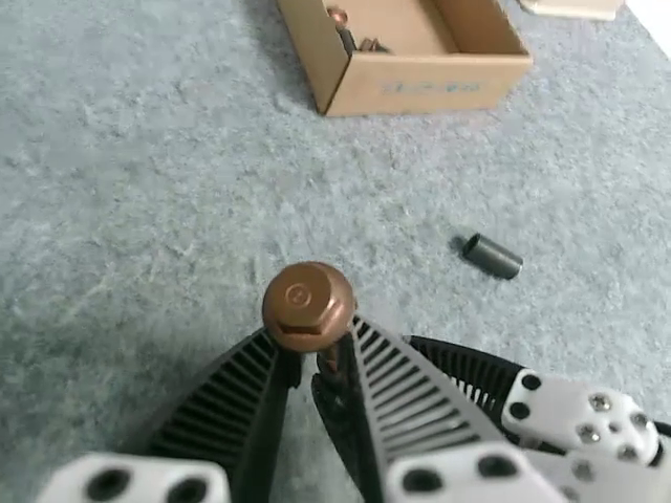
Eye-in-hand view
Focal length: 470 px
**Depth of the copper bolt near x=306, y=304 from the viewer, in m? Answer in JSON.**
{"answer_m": 0.111}

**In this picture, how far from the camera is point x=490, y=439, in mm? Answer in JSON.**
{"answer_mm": 79}

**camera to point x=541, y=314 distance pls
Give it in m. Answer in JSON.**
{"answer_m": 0.242}

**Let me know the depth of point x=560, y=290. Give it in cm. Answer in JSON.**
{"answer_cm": 24.9}

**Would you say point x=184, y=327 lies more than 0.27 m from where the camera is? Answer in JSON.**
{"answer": false}

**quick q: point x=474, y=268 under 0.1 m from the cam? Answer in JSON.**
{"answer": false}

